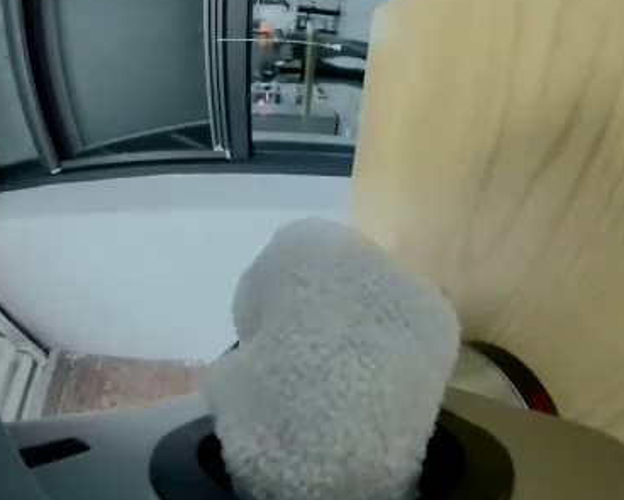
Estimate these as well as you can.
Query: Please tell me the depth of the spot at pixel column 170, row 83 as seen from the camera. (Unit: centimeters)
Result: About 89.5 cm
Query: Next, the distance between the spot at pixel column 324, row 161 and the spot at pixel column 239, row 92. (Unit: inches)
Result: About 16.2 in
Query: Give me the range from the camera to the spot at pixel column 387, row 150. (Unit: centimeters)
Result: About 32.3 cm
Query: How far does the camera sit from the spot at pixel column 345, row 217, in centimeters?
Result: About 79.9 cm
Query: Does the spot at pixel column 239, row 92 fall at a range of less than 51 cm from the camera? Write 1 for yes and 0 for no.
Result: 0
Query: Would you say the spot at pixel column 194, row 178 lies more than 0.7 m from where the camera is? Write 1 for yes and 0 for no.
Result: 1
